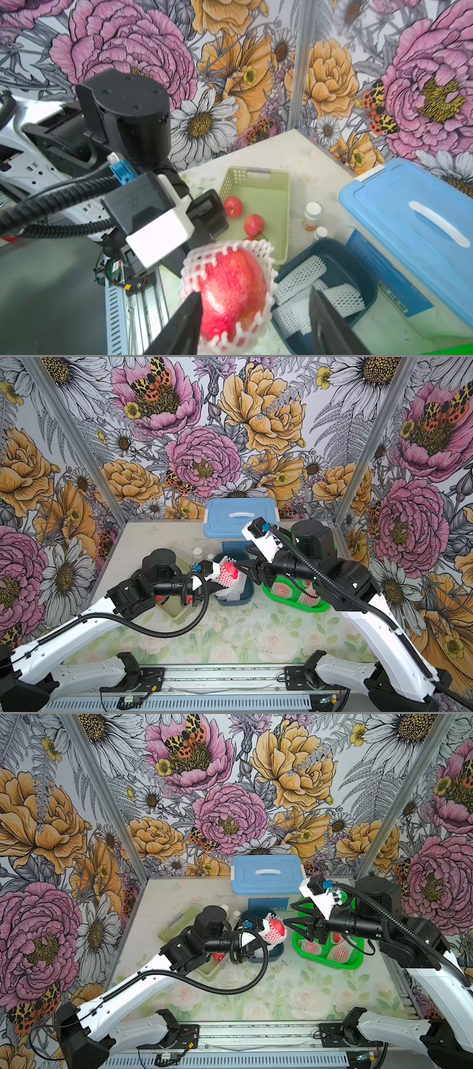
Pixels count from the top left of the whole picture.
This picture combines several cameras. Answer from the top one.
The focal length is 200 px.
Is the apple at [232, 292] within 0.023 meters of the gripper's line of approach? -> nope
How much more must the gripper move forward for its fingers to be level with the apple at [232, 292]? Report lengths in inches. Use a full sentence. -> Looking down the gripper's axis, the fingertips are behind the apple at [232, 292] by 1.1 inches.
